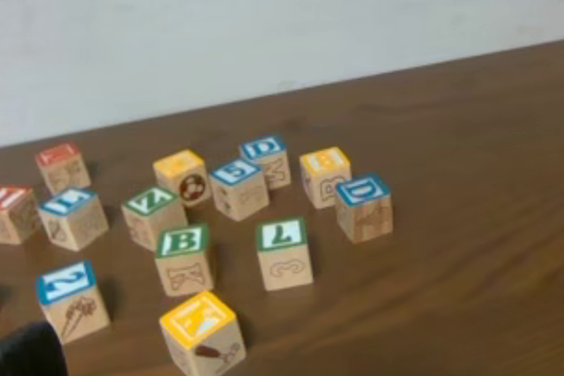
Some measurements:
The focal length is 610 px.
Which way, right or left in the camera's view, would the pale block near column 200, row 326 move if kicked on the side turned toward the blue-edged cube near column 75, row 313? right
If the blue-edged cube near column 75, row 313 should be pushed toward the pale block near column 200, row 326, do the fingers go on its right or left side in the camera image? left
